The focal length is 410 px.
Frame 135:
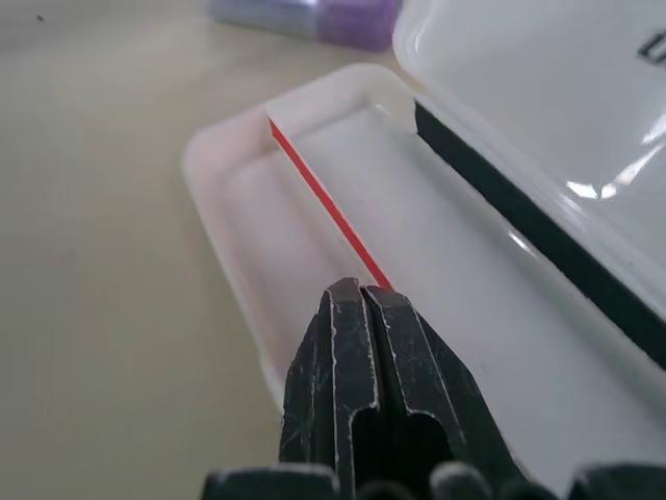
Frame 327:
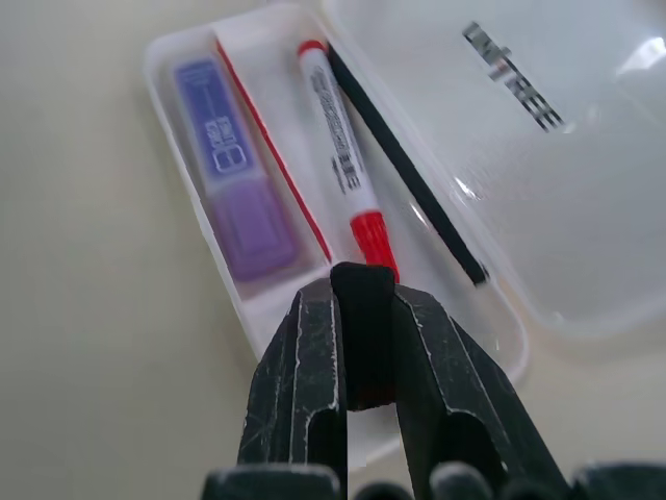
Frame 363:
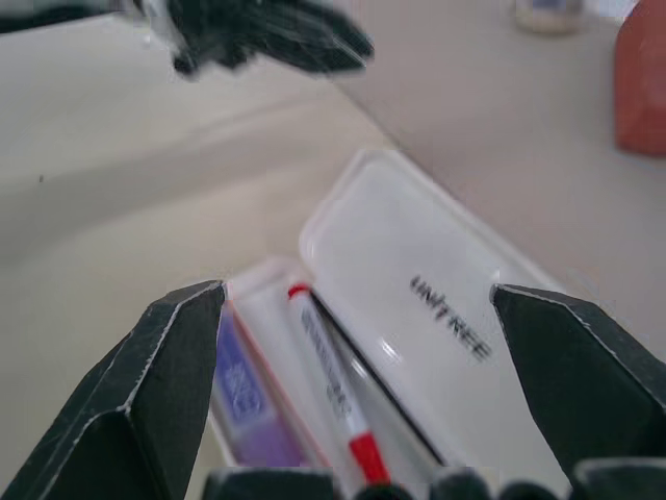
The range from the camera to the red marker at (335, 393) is 210 millimetres.
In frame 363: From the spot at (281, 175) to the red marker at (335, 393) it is 183 millimetres.
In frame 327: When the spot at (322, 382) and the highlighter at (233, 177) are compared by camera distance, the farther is the highlighter at (233, 177).
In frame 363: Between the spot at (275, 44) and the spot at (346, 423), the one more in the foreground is the spot at (346, 423).
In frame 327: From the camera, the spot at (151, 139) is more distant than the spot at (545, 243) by 43 millimetres.
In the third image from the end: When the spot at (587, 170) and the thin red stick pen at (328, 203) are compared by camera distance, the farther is the thin red stick pen at (328, 203).
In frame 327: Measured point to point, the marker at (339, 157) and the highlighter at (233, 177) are 43 millimetres apart.
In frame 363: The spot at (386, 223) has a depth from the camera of 230 millimetres.
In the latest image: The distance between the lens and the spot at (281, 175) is 330 millimetres.
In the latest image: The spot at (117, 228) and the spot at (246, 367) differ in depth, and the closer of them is the spot at (246, 367).
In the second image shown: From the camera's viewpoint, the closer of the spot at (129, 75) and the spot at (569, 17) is the spot at (569, 17).
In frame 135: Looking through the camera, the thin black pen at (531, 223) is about 115 millimetres away.
